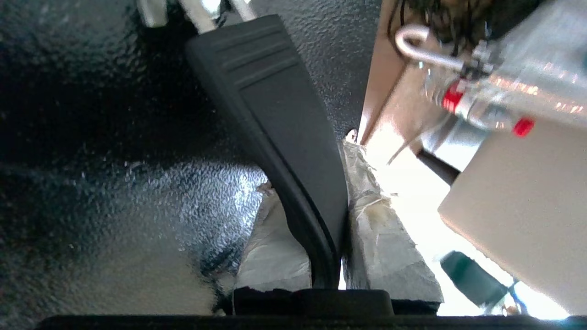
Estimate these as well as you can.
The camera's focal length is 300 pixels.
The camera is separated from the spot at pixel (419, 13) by 539 mm.
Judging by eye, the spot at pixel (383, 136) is 700 mm from the camera.
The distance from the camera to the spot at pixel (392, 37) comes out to 532 mm.
